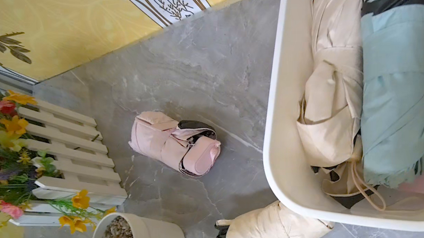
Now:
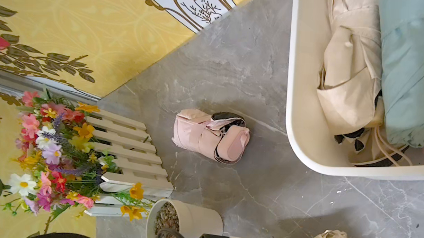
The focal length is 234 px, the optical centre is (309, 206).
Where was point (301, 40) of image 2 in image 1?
[284, 69]
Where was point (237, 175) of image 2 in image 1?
[204, 188]
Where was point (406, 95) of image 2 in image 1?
[385, 142]
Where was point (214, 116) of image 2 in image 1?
[181, 124]
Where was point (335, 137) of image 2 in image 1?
[312, 167]
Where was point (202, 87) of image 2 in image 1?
[167, 88]
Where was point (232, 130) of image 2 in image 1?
[202, 142]
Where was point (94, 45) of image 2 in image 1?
[33, 23]
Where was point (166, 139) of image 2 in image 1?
[121, 140]
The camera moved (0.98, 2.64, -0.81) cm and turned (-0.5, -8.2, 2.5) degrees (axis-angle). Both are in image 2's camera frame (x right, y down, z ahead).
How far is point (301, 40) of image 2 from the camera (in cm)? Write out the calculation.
In image 1: (284, 69)
Lens distortion: small, but non-square pixels can throw off triangulation
Estimated depth ~ 20.6 cm
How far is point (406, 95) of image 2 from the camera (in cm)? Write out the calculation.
In image 1: (385, 142)
Lens distortion: small, but non-square pixels can throw off triangulation
Estimated depth ~ 18.6 cm
